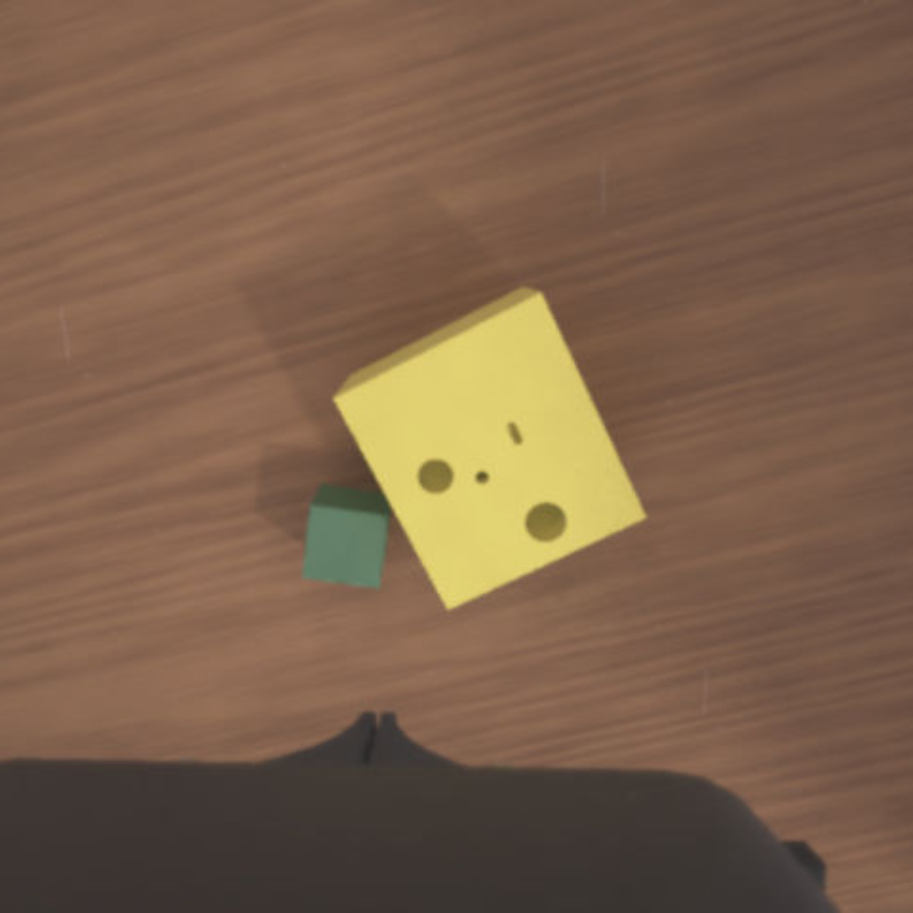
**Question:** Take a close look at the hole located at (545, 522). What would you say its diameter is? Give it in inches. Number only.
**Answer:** 0.7

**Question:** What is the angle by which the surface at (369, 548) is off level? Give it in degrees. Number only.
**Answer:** 0

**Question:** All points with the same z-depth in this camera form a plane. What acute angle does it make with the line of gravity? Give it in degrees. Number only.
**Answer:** 76

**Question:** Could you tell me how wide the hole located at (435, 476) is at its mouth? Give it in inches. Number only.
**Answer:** 0.6

